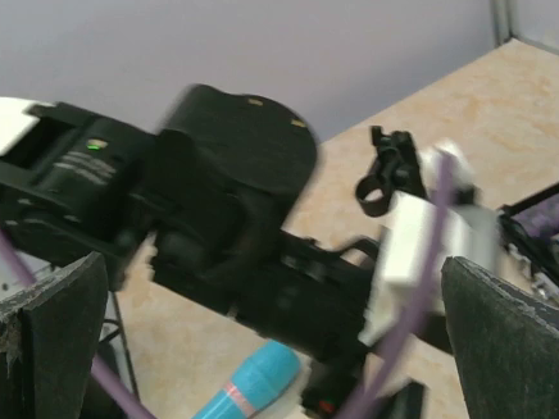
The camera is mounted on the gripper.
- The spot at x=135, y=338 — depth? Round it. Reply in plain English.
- Seen from the camera, the spot at x=135, y=338 lies at a depth of 65 centimetres.
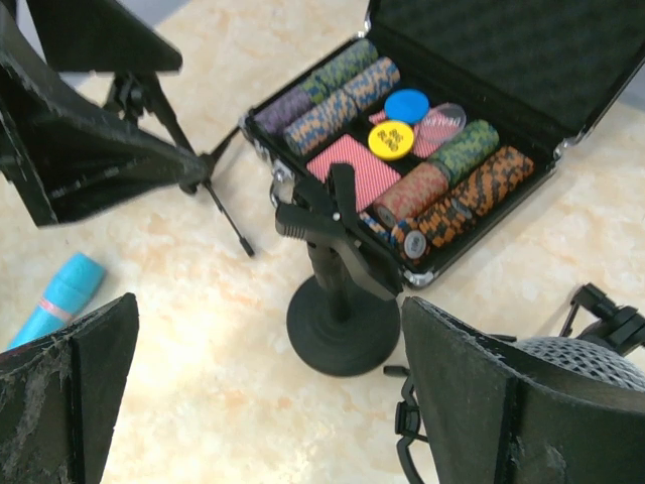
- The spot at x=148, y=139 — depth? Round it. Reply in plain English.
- Seen from the camera, the spot at x=148, y=139 lies at a depth of 19 centimetres.
